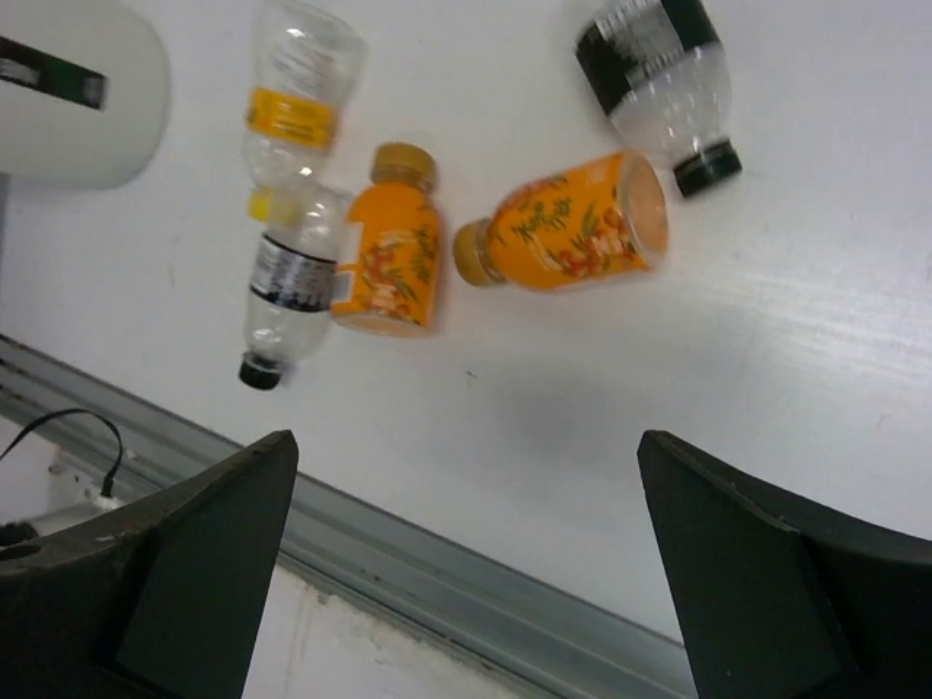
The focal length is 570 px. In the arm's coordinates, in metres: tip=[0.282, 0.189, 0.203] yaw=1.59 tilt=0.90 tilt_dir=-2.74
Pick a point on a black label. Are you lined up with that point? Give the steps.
Black label: pixel (31, 69)
Spot straight below the gripper: (622, 382)
Error right in the picture ≈ -0.374 m
Error up in the picture ≈ 0.215 m
Picture right, in the arm's axes = (cos(yaw), sin(yaw)) = (cos(1.59), sin(1.59)) = (-0.019, 1.000)
Picture up, in the arm's axes = (-sin(yaw), cos(yaw)) = (-1.000, -0.019)
Move = error right × picture right + error up × picture up = -0.374 × (-0.019, 1.000) + 0.215 × (-1.000, -0.019) = (-0.208, -0.378) m
Target = tip + move = (0.282, 0.189) + (-0.208, -0.378) = (0.074, -0.189) m
Length of the move = √((-0.208)² + (-0.378)²) = 0.431 m
Lined up (within 0.02 m)? 0.431 ≥ 0.02, so no
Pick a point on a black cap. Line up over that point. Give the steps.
Black cap: pixel (717, 163)
Spot straight below the gripper: (622, 382)
Error right in the picture ≈ 0.054 m
Error up in the picture ≈ 0.114 m
Picture right, in the arm's axes = (cos(yaw), sin(yaw)) = (cos(1.59), sin(1.59)) = (-0.019, 1.000)
Picture up, in the arm's axes = (-sin(yaw), cos(yaw)) = (-1.000, -0.019)
Move = error right × picture right + error up × picture up = 0.054 × (-0.019, 1.000) + 0.114 × (-1.000, -0.019) = (-0.115, 0.052) m
Target = tip + move = (0.282, 0.189) + (-0.115, 0.052) = (0.167, 0.241) m
Length of the move = √((-0.115)² + 0.052²) = 0.126 m
Already lined up (within 0.02 m)? 0.126 ≥ 0.02, so no
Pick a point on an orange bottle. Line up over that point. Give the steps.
Orange bottle: pixel (389, 255)
Spot straight below the gripper: (622, 382)
Error right in the picture ≈ -0.122 m
Error up in the picture ≈ 0.076 m
Picture right, in the arm's axes = (cos(yaw), sin(yaw)) = (cos(1.59), sin(1.59)) = (-0.019, 1.000)
Picture up, in the arm's axes = (-sin(yaw), cos(yaw)) = (-1.000, -0.019)
Move = error right × picture right + error up × picture up = -0.122 × (-0.019, 1.000) + 0.076 × (-1.000, -0.019) = (-0.074, -0.123) m
Target = tip + move = (0.282, 0.189) + (-0.074, -0.123) = (0.208, 0.066) m
Length of the move = √((-0.074)² + (-0.123)²) = 0.144 m
Already lined up (within 0.02 m)? 0.144 ≥ 0.02, so no
